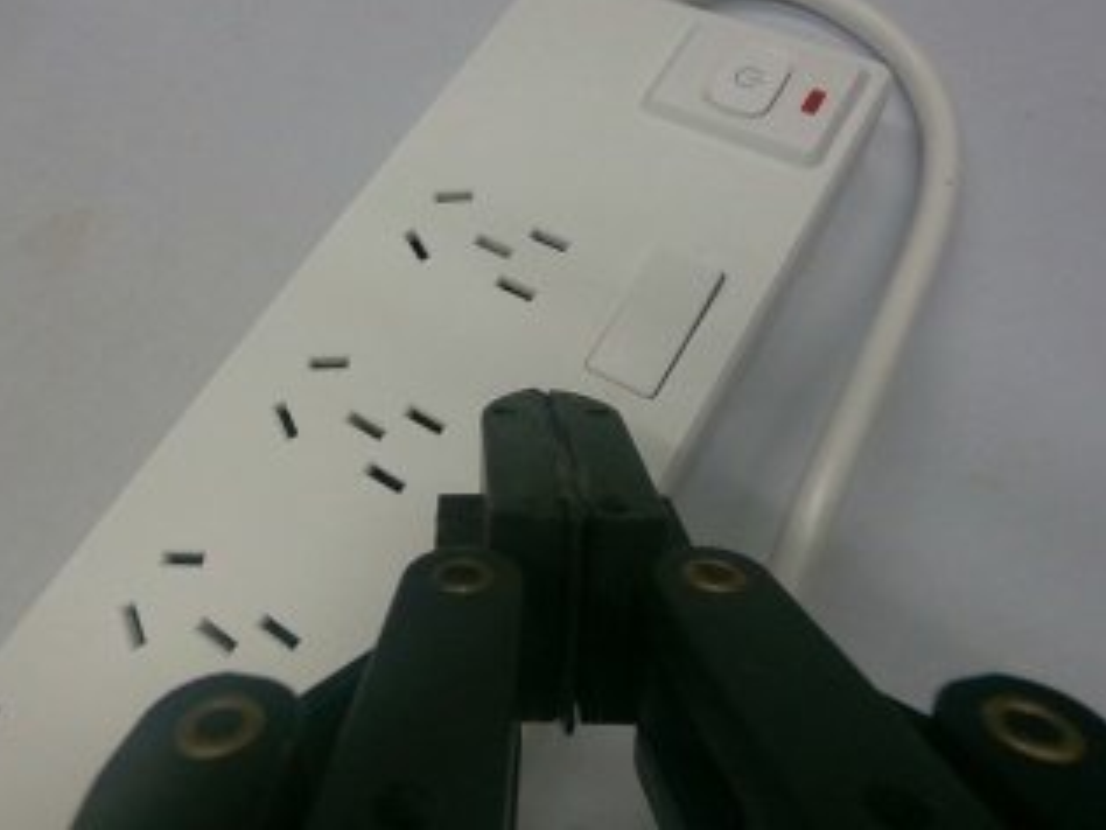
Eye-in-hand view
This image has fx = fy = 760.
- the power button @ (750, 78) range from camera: 0.16 m
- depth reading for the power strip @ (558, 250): 0.15 m
